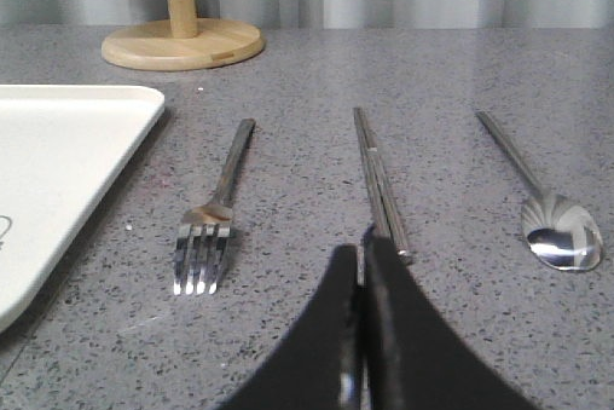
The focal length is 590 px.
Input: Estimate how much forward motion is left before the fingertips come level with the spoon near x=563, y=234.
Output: around 0.158 m
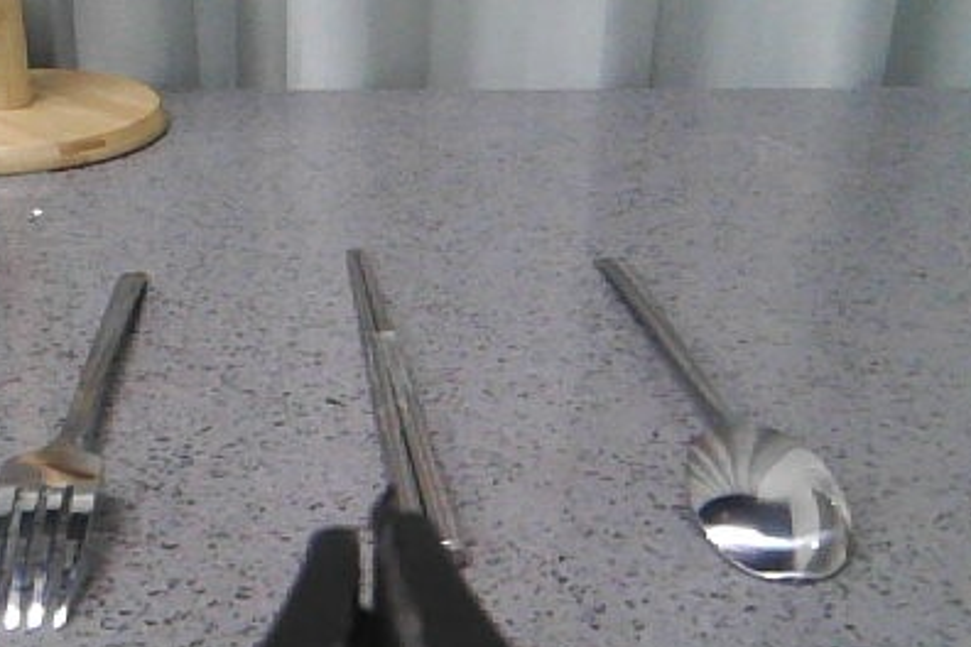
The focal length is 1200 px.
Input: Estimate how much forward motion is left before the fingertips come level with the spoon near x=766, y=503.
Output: around 0.159 m
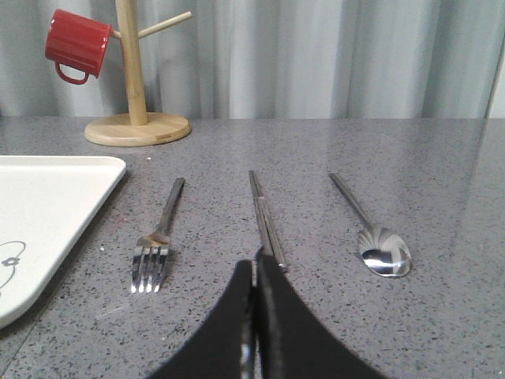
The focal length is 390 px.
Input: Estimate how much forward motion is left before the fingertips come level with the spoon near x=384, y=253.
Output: around 0.158 m
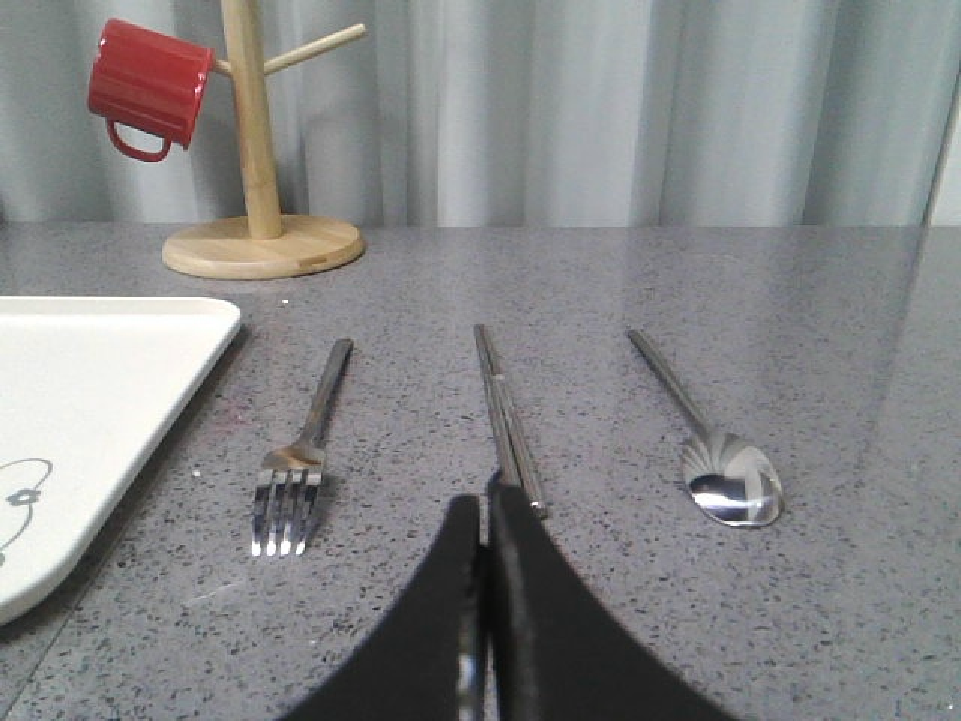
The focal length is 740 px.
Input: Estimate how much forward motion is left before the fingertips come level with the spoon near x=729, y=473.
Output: around 0.166 m
